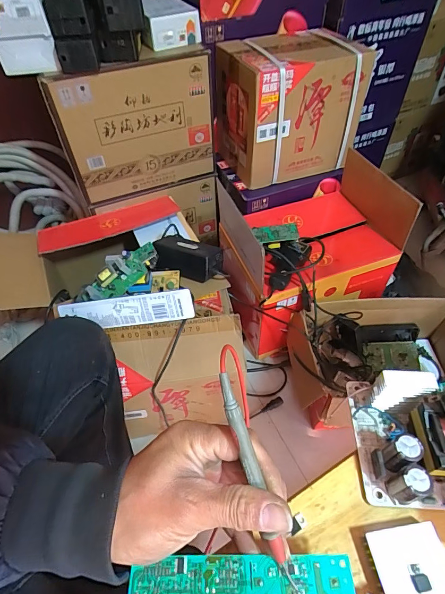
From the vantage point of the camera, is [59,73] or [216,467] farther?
[59,73]

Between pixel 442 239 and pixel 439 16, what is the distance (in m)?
0.642

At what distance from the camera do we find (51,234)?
3.027 ft

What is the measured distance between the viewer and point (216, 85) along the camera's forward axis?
90.4 cm

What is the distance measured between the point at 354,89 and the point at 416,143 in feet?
2.409

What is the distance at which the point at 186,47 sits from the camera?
2.646 ft

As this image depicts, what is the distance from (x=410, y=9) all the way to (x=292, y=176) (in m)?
0.533

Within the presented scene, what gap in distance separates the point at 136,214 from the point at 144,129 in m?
0.226

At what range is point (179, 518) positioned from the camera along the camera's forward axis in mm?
209

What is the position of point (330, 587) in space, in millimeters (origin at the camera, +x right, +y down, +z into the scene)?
(70, 190, 230)

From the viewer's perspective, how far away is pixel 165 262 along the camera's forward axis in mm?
768

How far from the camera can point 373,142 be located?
48.65 inches

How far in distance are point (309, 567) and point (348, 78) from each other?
937 mm

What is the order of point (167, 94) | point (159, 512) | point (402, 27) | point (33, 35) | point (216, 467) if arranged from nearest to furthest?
1. point (159, 512)
2. point (216, 467)
3. point (33, 35)
4. point (167, 94)
5. point (402, 27)

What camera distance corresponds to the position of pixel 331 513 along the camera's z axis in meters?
0.291

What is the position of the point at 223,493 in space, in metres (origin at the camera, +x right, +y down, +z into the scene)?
(0.000, 0.123, 0.220)

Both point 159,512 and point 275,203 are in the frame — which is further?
point 275,203

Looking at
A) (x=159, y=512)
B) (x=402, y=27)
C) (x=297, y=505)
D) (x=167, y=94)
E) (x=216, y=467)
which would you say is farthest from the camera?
(x=402, y=27)

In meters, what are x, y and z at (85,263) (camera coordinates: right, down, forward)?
(-0.403, -0.098, 1.039)

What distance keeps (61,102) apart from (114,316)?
50.3cm

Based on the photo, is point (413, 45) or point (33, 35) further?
point (413, 45)

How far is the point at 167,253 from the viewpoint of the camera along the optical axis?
0.763 meters

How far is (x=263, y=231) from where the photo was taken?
0.845 meters
